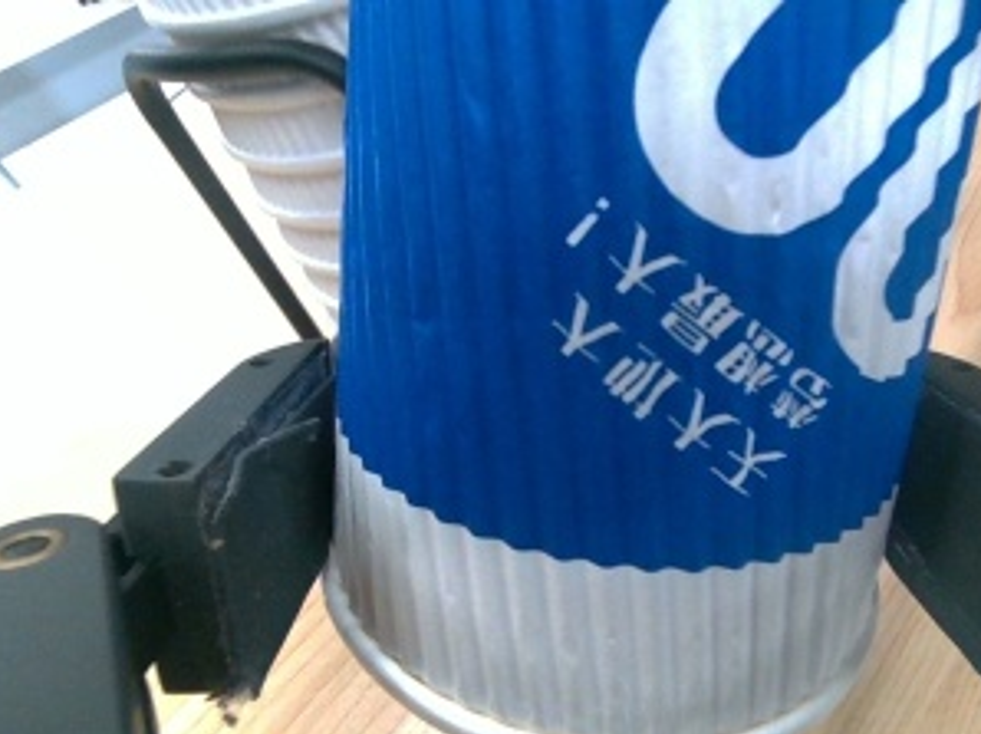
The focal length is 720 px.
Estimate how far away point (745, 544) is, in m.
0.07
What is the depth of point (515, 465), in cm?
6.9
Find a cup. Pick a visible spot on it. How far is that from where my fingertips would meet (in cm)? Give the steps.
Where the fingertips would meet: pixel (587, 364), depth ≈ 10.8 cm
Cup: pixel (600, 248), depth ≈ 6.2 cm
Forward = object depth - fingertip depth = 6.2 - 10.8 = -4.6 cm
Right of the fingertips ≈ -0.1 cm
Down from the fingertips ≈ -0.8 cm
Total distance = sqrt(forward^2 + right^2 + down^2) = sqrt((-4.6)^2 + (-0.1)^2 + (-0.8)^2) = 4.7 cm
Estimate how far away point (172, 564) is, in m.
0.07
